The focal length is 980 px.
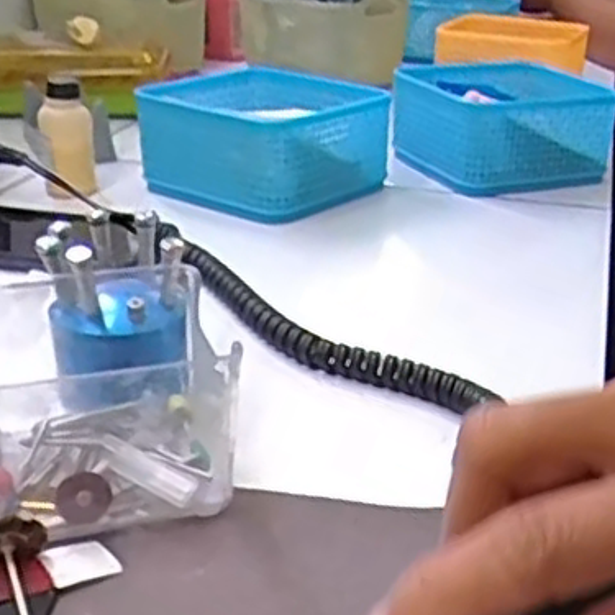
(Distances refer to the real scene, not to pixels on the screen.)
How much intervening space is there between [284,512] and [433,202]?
37.9 centimetres

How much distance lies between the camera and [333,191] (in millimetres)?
652

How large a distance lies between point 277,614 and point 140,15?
83.1 cm

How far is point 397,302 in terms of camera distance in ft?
2.29

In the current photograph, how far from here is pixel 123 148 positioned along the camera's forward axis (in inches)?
29.89

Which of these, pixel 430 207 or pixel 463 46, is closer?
pixel 430 207

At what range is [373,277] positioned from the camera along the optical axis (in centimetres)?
69.6

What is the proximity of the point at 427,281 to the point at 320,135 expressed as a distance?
0.13m

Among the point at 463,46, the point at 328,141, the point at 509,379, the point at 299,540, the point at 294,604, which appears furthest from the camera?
the point at 463,46

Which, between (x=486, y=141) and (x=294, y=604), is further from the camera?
(x=486, y=141)

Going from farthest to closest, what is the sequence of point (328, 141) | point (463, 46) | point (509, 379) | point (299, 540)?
point (463, 46), point (509, 379), point (328, 141), point (299, 540)

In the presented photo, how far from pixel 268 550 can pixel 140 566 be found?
41mm

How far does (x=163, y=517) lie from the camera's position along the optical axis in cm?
33.4

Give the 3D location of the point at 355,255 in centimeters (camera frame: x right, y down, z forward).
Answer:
(3.4, -3.6, 68.9)

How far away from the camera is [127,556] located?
31.9cm

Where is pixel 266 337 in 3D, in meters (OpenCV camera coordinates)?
(-0.018, 0.014, 0.466)

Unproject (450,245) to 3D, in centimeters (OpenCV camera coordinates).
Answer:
(9.9, -4.2, 67.6)

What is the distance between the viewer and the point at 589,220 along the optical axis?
66.3 cm

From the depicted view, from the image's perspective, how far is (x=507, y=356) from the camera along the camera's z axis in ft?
2.29

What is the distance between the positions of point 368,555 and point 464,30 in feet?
2.45

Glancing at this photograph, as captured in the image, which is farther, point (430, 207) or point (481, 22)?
point (481, 22)

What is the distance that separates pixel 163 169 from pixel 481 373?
26.3 centimetres

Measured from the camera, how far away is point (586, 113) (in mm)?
689
